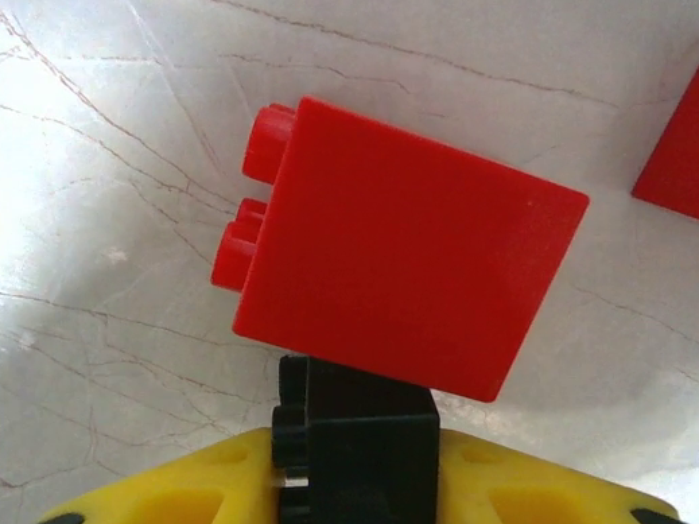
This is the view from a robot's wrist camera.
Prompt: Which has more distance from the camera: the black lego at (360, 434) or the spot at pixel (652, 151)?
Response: spot at pixel (652, 151)

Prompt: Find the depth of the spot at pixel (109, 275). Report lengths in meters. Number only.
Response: 0.10

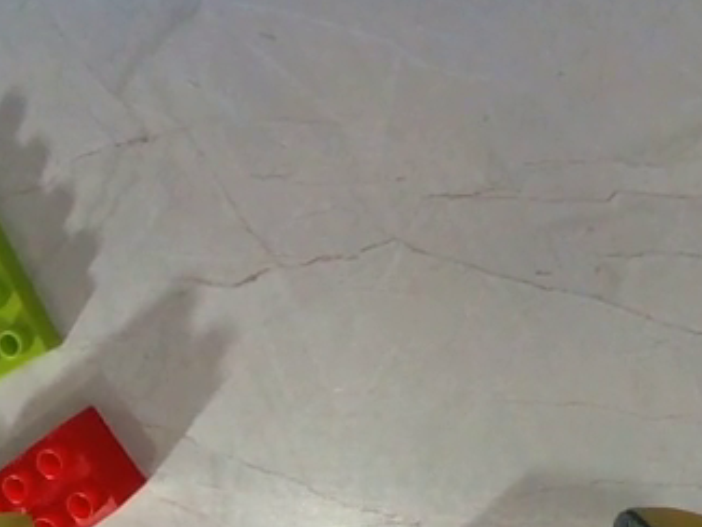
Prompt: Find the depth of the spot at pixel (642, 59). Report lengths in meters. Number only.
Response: 0.22

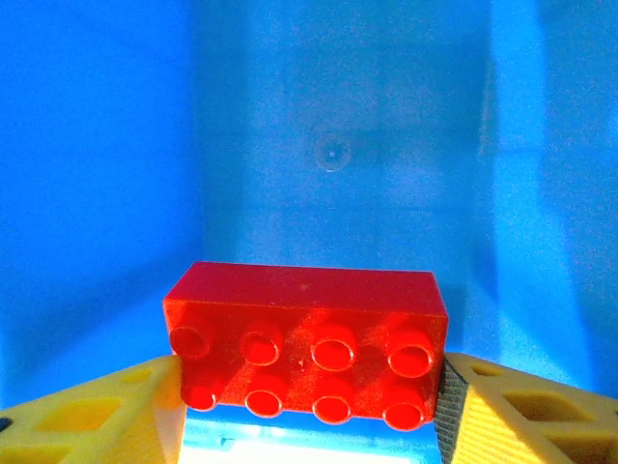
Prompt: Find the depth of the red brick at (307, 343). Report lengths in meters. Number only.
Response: 0.08

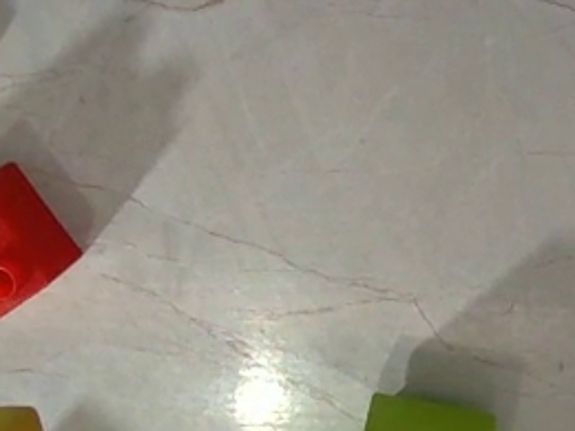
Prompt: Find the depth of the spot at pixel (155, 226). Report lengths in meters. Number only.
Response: 0.23

